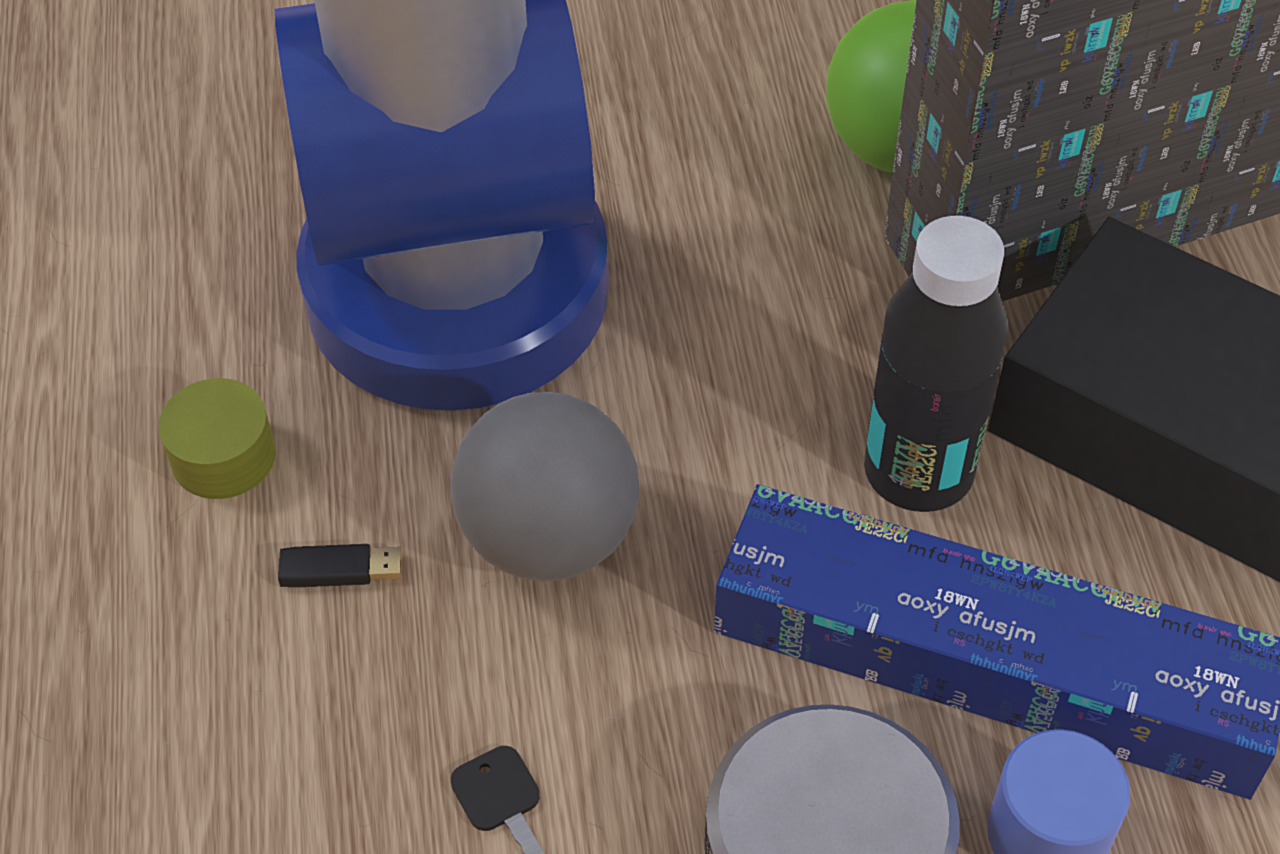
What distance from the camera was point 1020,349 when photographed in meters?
0.75

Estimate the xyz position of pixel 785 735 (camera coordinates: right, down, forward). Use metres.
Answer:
(0.050, 0.106, 0.671)

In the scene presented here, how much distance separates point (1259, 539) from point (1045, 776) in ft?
0.48

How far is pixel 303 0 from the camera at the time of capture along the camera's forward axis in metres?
0.94

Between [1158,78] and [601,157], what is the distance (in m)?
0.25

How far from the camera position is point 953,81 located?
28.84 inches

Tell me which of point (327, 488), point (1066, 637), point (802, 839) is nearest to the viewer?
point (802, 839)

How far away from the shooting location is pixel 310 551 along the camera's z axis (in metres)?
0.75

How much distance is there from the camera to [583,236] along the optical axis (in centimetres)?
80.6

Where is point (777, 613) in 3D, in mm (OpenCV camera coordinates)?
(50, 67, 707)

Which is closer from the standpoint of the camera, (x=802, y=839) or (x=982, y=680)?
(x=802, y=839)

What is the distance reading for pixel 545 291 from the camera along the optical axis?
78.9cm

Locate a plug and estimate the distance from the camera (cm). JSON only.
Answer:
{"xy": [337, 565], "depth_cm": 74.5}

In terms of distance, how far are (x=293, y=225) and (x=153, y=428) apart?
0.12m

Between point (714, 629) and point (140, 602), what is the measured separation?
219 mm

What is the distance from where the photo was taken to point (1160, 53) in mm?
737

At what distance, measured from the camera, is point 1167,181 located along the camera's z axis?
80.5 centimetres

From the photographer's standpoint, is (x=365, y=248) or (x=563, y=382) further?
(x=563, y=382)
